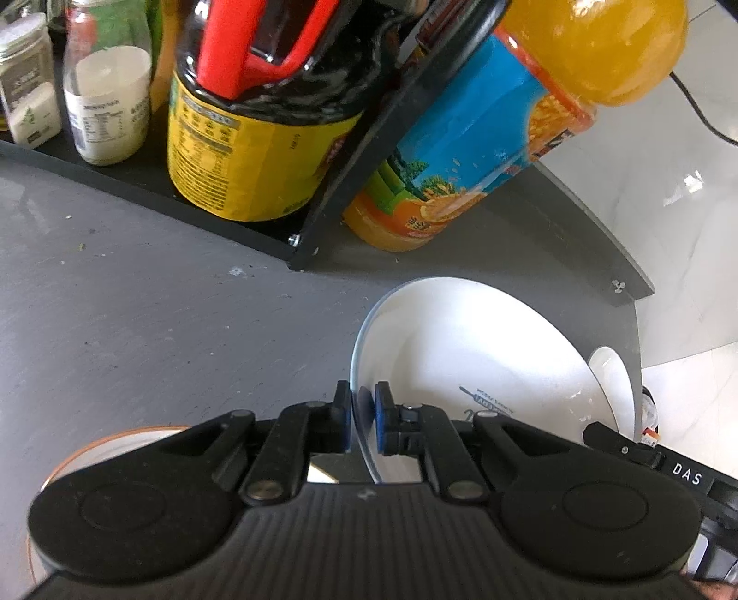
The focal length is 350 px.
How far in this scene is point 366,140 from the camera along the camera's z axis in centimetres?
11.6

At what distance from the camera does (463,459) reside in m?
0.070

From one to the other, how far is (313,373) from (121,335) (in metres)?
0.118

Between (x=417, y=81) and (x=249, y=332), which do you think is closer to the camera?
(x=417, y=81)

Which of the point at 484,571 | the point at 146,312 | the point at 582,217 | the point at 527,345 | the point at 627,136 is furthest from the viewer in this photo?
the point at 582,217

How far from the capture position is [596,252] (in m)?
0.415

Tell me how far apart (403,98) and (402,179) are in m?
0.085

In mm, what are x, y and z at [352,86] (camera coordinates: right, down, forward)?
(-5, -87, 114)

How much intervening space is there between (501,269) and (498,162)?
18.2 cm

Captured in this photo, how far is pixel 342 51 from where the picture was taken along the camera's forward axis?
103mm

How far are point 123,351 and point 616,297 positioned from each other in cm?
62.7

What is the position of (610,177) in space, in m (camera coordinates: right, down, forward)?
(0.295, -0.156, 0.312)

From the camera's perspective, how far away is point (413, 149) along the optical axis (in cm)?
16.1

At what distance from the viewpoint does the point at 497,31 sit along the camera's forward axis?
0.098 m

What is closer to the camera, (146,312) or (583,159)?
(146,312)

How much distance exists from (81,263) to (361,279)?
189 millimetres

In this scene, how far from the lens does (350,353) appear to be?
217 mm

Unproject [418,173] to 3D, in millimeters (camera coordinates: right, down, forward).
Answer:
(28, -71, 170)

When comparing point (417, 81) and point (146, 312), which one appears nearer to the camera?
point (417, 81)

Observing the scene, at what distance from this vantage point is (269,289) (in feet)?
0.669

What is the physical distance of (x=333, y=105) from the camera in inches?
4.66

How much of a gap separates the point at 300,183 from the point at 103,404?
0.161m

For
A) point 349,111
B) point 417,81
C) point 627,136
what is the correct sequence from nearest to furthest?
point 417,81
point 349,111
point 627,136
